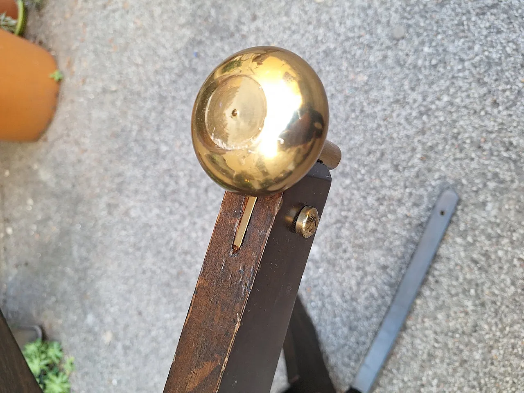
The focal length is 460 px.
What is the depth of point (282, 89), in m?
0.157
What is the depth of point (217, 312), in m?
0.191
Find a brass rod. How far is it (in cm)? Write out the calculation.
Pixel: (244, 221)
Endpoints: (236, 246), (252, 196)
Span in the image = √((252 − 236)² + (246 − 196)²) = 52 px
Actual span ≈ 2.1 cm
Depth = focal length × actual span ÷ span in the image = 460 × 2.1 ÷ 52 = 18.6 cm
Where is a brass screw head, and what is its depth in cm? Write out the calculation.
Pixel: (307, 222)
Endpoints: (303, 237), (310, 206)
Span in the image = √((310 − 303)² + (237 − 206)²) = 32 px
Actual span ≈ 1.3 cm
Depth = focal length × actual span ÷ span in the image = 460 × 1.3 ÷ 32 = 18.7 cm
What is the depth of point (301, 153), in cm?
16.1
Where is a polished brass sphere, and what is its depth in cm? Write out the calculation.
Pixel: (260, 121)
Endpoints: (234, 191), (285, 50)
Span in the image = √((285 − 234)² + (191 − 50)²) = 150 px
Actual span ≈ 5.2 cm
Depth = focal length × actual span ÷ span in the image = 460 × 5.2 ÷ 150 = 15.9 cm
